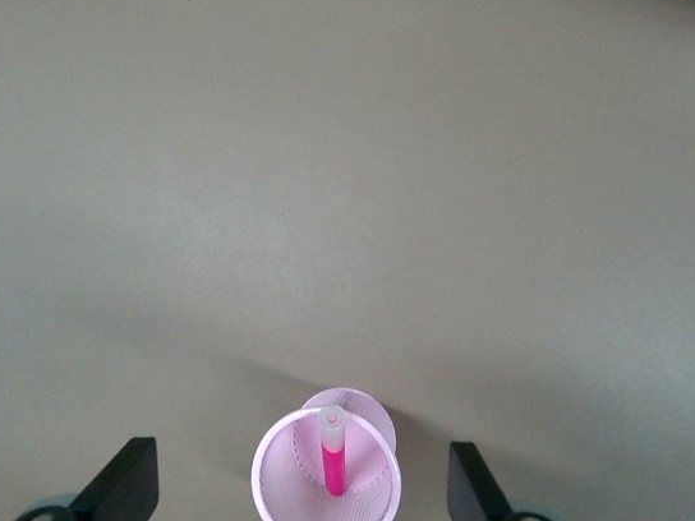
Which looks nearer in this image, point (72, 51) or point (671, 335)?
point (671, 335)

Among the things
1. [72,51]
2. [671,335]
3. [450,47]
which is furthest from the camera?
[72,51]

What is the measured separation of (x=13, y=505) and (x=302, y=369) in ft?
0.920

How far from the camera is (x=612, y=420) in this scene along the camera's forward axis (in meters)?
0.361

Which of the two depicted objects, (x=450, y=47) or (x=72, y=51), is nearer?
(x=450, y=47)

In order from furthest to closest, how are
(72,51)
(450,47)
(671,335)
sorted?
(72,51), (450,47), (671,335)

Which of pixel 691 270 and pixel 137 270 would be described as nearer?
pixel 691 270

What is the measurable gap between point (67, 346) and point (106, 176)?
15.0 centimetres

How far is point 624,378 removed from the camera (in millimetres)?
362

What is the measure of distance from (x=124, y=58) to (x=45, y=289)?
212mm

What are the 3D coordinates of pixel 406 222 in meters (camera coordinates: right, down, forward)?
(0.046, -0.029, 0.390)

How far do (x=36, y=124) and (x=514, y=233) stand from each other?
1.369 feet

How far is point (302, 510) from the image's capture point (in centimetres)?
32.6

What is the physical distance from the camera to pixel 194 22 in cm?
42.5

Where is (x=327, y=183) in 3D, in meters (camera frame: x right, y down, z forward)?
(-0.016, -0.062, 0.399)

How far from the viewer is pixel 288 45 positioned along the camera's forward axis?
0.413m

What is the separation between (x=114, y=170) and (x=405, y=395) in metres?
0.307

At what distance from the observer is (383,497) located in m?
0.312

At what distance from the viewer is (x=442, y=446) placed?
14.65 inches

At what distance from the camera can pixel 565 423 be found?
1.194 feet

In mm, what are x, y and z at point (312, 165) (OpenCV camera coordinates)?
(-28, -76, 402)

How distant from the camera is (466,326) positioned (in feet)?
1.239

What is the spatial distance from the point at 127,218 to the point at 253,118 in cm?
13.7
